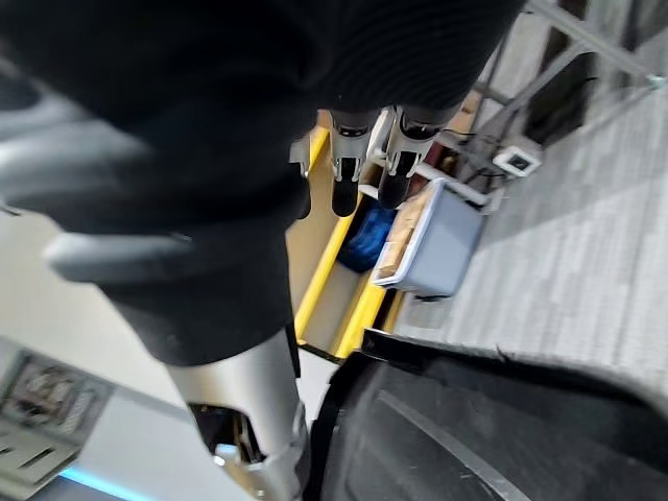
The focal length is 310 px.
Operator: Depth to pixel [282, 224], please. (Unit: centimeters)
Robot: approx. 6.9 cm
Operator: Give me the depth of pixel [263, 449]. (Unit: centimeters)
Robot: approx. 9.3 cm
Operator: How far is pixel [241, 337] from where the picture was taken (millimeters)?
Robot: approx. 80 mm
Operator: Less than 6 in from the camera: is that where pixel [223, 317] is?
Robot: yes
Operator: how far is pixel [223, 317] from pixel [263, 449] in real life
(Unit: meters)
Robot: approx. 0.046 m
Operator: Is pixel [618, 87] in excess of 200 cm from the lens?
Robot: no
